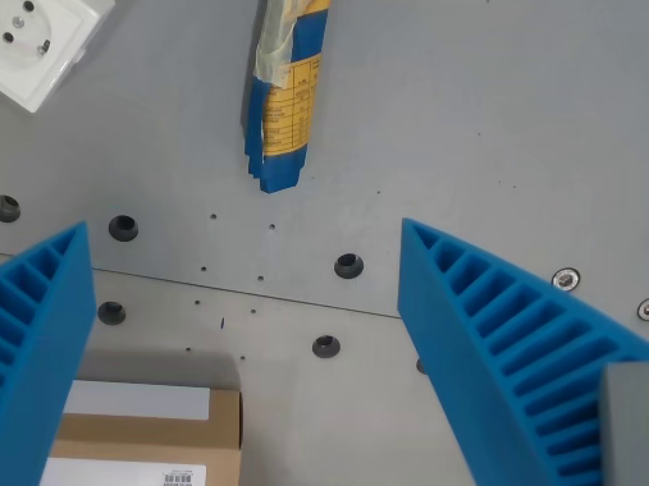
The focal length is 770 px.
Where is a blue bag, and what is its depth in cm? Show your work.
Position in the image: (292, 63)
Edges: (256, 47), (320, 59)
Apparent span = sqrt((320 - 256)**2 + (59 - 47)**2) = 65 px
Actual span ~ 3.6 cm
Distance = focal length * actual span / apparent span = 770 * 3.6 / 65 = 42.6 cm
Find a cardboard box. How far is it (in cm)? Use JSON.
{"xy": [150, 459], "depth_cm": 46.4}
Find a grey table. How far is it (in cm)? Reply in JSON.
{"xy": [470, 76], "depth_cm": 43.0}
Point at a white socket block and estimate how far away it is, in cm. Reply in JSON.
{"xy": [19, 15], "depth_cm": 38.2}
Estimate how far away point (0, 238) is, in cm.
47.1
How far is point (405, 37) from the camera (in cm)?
42.0
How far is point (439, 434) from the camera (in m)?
0.538
